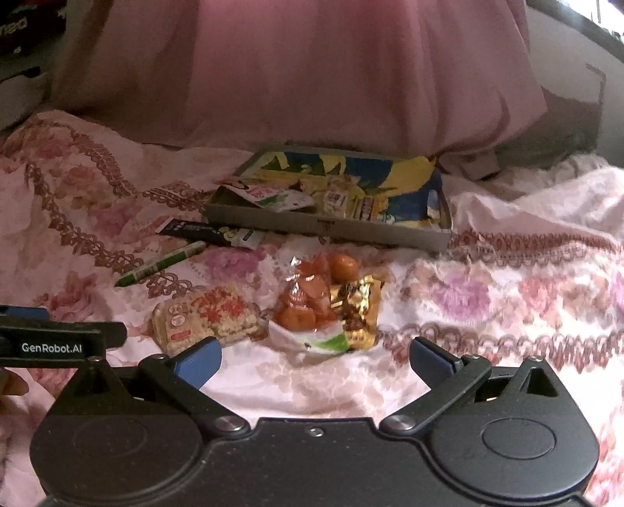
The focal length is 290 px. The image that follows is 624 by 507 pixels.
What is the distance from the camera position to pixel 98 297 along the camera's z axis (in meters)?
0.298

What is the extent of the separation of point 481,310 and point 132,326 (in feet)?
1.282

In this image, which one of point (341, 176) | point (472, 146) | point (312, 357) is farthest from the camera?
point (472, 146)

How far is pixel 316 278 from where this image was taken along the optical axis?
323mm

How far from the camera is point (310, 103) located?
631 mm

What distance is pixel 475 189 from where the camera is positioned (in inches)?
19.94

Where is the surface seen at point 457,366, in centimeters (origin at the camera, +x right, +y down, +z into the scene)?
(4.8, 3.3, 8.6)

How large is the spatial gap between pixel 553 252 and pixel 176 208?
0.627m

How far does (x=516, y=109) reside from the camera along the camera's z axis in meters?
0.433

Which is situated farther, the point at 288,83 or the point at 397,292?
the point at 288,83

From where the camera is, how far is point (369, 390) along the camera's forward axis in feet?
0.792

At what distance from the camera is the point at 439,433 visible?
0.051 metres

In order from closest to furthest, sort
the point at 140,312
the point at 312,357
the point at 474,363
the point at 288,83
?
the point at 474,363 → the point at 312,357 → the point at 140,312 → the point at 288,83

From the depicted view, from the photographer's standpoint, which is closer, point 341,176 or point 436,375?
point 436,375

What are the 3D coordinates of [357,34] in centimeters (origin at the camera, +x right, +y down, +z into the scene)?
(9.3, -53.2, 49.6)

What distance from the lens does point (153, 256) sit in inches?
14.75

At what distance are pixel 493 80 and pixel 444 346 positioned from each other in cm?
53.7

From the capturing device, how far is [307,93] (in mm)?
621

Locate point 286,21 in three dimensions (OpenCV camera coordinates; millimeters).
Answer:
(-71, -599, 513)

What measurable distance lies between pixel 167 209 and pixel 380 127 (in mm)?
479

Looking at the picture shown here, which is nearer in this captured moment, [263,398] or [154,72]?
[263,398]

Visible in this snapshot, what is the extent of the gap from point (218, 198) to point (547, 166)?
760 millimetres

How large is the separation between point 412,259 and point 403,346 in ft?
0.439
